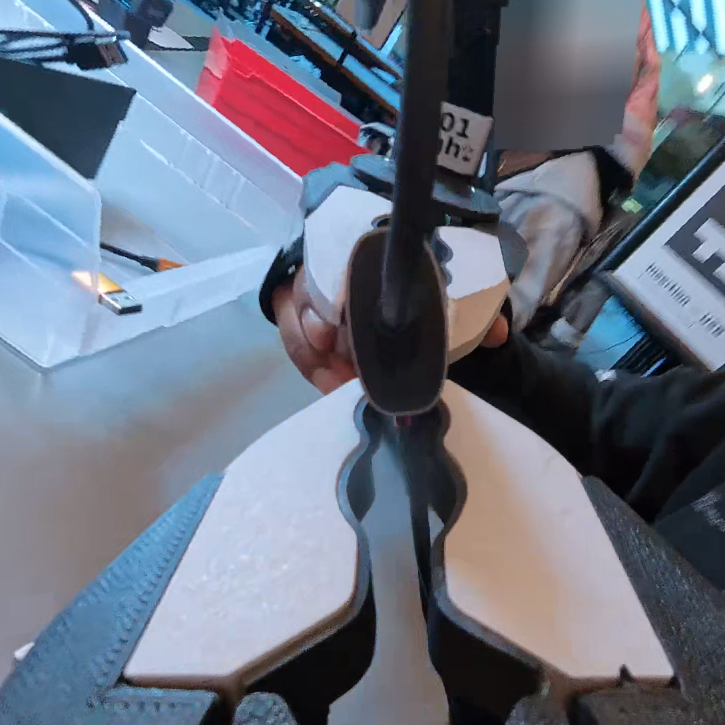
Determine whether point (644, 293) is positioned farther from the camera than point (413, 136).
Yes

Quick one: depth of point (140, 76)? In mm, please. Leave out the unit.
422

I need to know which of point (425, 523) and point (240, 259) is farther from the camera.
point (240, 259)

